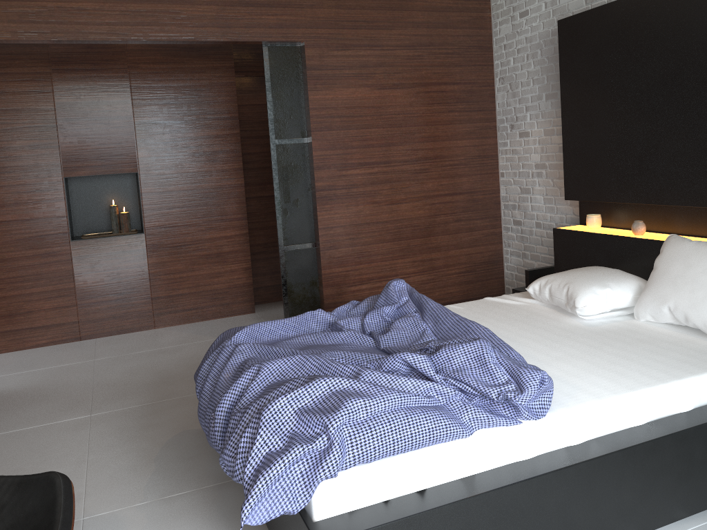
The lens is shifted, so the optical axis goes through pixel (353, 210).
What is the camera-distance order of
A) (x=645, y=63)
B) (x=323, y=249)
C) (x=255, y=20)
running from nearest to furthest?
(x=645, y=63)
(x=255, y=20)
(x=323, y=249)

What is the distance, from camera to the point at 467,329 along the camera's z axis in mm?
2382

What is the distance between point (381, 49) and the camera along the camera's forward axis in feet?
14.2

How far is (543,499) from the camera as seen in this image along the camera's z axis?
179 cm

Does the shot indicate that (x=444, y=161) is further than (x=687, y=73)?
Yes

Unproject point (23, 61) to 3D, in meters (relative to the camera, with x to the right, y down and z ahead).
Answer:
(-2.48, -1.13, 4.59)

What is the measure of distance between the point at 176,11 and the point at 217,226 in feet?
6.41

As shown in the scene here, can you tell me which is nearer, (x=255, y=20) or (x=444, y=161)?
(x=255, y=20)

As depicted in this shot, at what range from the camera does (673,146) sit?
307 centimetres

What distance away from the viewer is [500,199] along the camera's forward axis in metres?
4.78

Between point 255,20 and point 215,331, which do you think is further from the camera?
point 215,331

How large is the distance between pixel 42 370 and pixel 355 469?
3291 mm

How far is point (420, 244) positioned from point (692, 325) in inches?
85.7

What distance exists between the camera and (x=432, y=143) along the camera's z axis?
4.53 m

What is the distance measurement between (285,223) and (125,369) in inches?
56.6

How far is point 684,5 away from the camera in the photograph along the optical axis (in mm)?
2936

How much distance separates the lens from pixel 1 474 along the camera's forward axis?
8.92 feet

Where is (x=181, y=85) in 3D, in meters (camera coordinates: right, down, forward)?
(-1.41, -1.03, 5.02)

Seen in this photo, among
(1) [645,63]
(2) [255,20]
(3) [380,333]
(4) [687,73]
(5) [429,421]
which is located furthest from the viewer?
(2) [255,20]

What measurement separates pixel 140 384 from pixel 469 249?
2.52 meters

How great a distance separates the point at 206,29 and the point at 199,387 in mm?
2346

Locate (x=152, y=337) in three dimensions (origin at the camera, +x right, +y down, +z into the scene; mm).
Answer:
(-1585, 997, 4804)

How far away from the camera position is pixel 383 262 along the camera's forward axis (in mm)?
4432
